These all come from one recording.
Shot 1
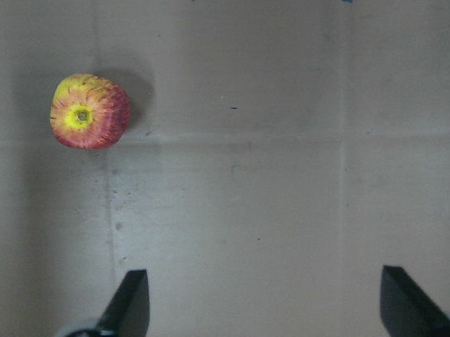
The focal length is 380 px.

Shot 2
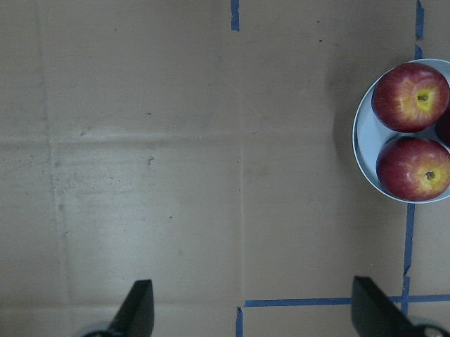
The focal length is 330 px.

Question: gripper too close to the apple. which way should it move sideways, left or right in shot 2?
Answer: left

